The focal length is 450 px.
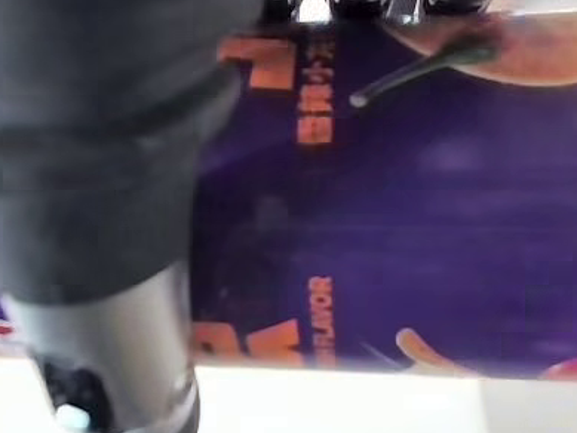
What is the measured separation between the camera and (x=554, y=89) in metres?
0.07

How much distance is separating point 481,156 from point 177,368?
5.8cm

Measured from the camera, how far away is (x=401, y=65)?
0.07 meters

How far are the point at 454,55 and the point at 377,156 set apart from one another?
23 mm

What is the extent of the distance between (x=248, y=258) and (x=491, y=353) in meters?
0.04

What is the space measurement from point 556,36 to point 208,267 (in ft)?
0.23

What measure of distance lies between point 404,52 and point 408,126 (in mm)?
15

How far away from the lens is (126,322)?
6.3 centimetres

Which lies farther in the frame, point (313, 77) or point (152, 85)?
point (313, 77)

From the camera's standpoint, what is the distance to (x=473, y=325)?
0.240 ft

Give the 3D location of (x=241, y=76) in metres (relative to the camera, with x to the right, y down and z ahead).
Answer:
(-0.008, -0.025, 0.077)

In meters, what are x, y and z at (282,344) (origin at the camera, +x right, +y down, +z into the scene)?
(-0.001, 0.022, 0.079)

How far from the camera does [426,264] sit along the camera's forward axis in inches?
2.77

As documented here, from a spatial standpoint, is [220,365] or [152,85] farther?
[220,365]

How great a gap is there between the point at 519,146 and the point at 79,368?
0.237ft

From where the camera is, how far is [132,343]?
0.213ft

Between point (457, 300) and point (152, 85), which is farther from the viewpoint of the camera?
point (457, 300)

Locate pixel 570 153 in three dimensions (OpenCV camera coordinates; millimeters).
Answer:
(42, -9, 67)

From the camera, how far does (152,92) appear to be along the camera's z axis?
0.161 ft

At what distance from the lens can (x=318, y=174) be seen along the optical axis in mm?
71

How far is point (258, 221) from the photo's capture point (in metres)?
0.07
